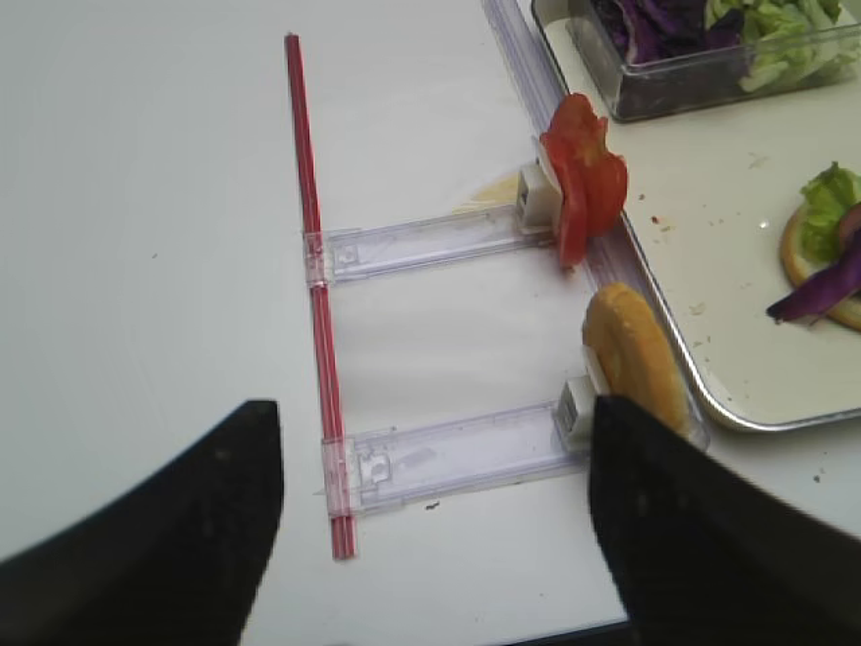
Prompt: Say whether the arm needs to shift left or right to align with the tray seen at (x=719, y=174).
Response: right

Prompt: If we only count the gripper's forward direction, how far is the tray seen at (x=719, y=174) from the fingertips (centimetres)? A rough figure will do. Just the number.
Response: 32

